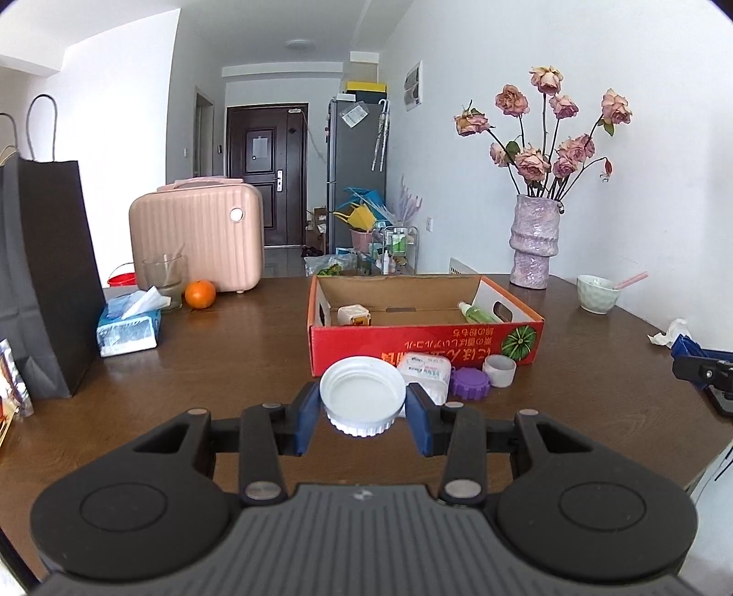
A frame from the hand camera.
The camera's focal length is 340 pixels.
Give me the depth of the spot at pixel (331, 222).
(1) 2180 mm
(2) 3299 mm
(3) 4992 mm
2
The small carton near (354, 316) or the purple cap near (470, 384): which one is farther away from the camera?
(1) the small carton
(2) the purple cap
1
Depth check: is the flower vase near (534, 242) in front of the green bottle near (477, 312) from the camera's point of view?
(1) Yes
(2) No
2
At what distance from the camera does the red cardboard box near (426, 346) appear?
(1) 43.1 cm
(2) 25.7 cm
1
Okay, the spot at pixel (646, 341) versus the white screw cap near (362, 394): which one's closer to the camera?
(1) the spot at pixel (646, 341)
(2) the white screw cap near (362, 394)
2
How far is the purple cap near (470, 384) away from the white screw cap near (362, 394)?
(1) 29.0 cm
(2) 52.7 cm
1
